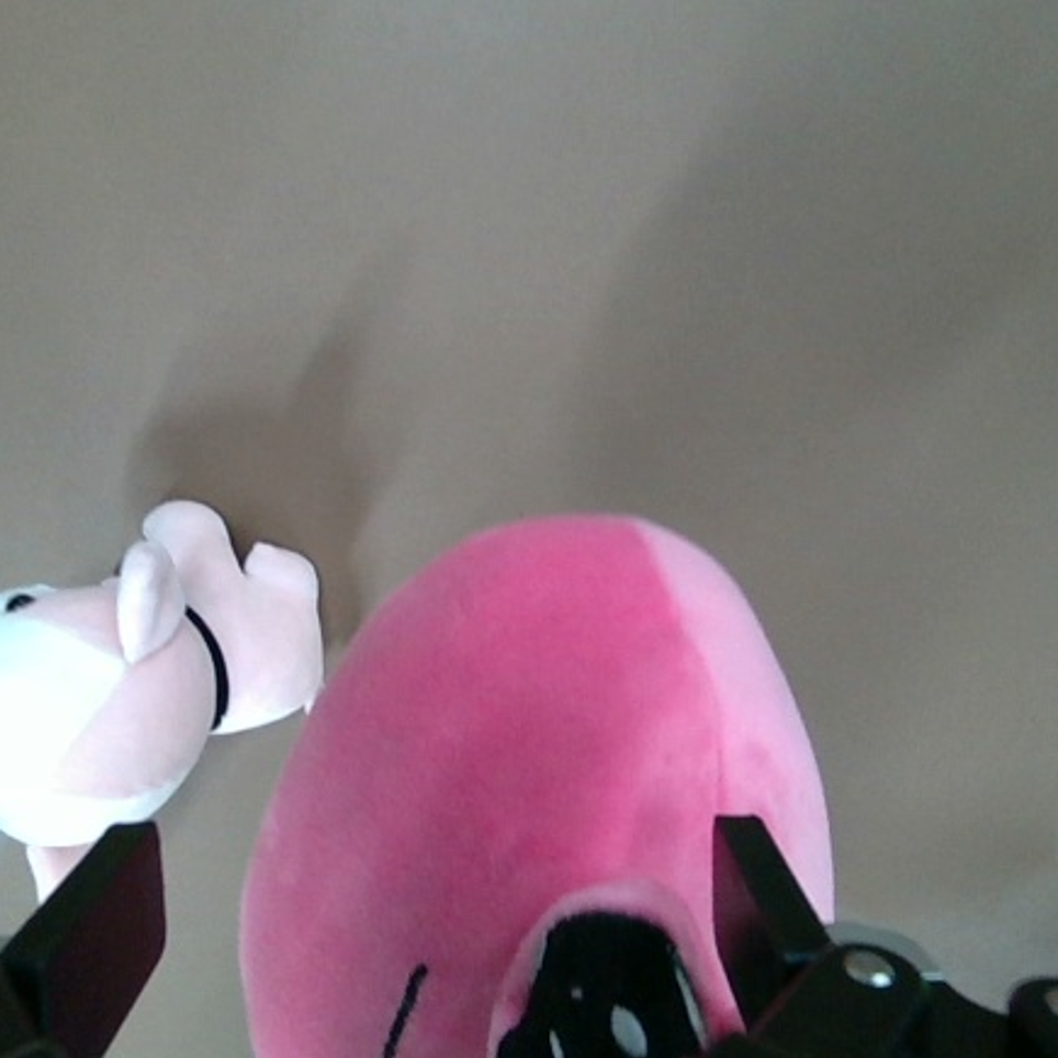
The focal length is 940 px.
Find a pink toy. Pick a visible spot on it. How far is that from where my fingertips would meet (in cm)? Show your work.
Where the fingertips would meet: at (437, 833), depth: about 16.4 cm
Pink toy: at (480, 881), depth: about 19.4 cm
Forward = object depth - fingertip depth = 19.4 - 16.4 = 3.0 cm
Right of the fingertips: about 0.7 cm
Down from the fingertips: about 2.1 cm
Straight-line distance = sqrt(forward^2 + right^2 + down^2) = sqrt(3.0^2 + 0.7^2 + 2.1^2) = 3.7 cm
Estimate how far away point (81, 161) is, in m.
0.433
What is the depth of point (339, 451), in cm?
48.1
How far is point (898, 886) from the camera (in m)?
0.578
